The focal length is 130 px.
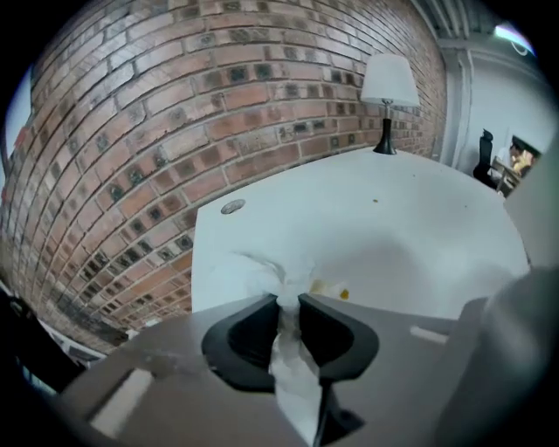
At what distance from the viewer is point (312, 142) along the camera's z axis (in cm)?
38.7

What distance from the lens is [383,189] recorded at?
0.729ft

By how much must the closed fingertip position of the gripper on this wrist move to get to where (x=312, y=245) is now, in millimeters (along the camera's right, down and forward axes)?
(29, -31, 52)

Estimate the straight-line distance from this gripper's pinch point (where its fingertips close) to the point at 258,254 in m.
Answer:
0.074

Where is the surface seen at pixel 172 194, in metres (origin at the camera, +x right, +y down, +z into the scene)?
(-0.288, -0.089, 0.282)

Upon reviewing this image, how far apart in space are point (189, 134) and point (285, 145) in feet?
0.850

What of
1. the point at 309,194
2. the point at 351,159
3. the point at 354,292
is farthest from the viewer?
the point at 351,159

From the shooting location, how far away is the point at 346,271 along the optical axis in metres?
0.128

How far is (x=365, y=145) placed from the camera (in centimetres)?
49.4

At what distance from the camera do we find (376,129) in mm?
471

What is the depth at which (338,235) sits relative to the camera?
0.165 m

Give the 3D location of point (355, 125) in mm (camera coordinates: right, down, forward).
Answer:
(295, -417, 415)

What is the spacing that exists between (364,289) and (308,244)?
8.1 cm

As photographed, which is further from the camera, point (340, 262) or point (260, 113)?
point (260, 113)

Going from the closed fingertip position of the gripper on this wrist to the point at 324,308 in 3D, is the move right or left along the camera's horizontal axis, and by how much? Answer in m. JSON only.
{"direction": "right", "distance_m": 0.018}

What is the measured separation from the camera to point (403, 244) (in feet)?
0.425

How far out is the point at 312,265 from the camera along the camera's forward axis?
14.1cm

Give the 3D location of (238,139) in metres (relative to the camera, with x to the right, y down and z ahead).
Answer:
(-0.113, -0.229, 0.294)

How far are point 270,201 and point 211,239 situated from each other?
0.134 meters

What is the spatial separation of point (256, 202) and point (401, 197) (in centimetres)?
28.4

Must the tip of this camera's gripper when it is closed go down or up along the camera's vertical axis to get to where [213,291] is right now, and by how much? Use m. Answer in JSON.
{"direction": "down", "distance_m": 0.021}

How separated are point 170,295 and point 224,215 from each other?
493 millimetres

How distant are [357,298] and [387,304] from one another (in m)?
0.029

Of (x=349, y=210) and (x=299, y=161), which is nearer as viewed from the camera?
(x=349, y=210)

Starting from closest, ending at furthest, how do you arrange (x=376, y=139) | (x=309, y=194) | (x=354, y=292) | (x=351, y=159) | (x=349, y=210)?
1. (x=354, y=292)
2. (x=349, y=210)
3. (x=309, y=194)
4. (x=351, y=159)
5. (x=376, y=139)

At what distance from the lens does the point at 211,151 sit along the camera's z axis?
0.280 m

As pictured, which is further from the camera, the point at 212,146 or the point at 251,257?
the point at 212,146
